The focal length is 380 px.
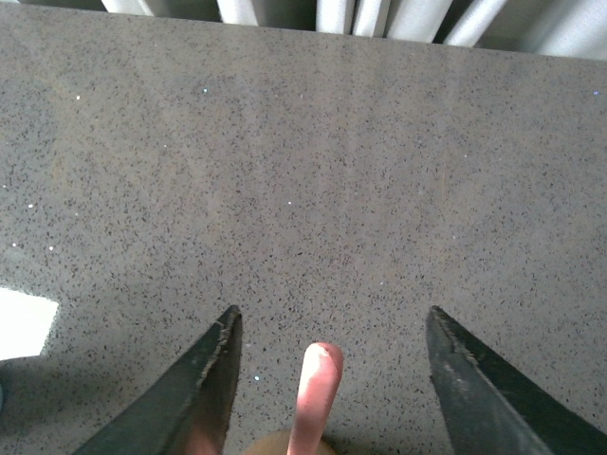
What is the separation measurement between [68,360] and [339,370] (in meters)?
0.272

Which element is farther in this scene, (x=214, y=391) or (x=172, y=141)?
(x=172, y=141)

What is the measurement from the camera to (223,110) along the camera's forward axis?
347 mm

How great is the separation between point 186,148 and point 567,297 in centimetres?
32.9

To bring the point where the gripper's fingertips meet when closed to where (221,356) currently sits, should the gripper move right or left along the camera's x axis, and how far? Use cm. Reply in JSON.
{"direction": "left", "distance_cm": 2.5}

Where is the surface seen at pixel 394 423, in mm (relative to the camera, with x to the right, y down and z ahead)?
(60, 128, 250)

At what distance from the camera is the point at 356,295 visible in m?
0.283

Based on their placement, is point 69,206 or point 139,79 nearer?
point 69,206

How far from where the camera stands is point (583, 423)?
62 millimetres

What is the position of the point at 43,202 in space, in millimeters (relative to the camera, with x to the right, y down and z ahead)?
(-218, -24, 314)

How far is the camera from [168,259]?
0.294 meters

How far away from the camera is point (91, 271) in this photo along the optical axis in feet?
0.955

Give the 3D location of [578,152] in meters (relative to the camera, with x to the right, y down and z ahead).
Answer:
(0.241, -0.069, 0.328)

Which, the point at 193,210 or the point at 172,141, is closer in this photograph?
the point at 193,210

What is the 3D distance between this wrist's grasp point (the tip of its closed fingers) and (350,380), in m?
0.181

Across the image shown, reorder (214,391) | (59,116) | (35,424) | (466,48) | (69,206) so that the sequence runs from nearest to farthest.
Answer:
(214,391)
(35,424)
(69,206)
(59,116)
(466,48)

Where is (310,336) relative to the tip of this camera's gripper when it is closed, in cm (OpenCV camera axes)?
(-0.3, 5.4, 17.2)

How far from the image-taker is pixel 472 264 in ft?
0.954

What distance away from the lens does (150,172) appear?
0.324 m

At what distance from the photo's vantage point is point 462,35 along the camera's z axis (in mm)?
363

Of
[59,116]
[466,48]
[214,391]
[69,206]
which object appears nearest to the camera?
[214,391]

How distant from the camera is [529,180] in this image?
0.318 meters

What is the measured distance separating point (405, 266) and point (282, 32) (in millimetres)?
267

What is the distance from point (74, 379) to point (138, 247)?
10.2 centimetres

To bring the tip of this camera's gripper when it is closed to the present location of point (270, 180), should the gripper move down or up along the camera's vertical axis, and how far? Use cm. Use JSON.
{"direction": "up", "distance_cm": 6.5}

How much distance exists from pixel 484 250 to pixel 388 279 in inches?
3.17

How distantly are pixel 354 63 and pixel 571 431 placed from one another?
362mm
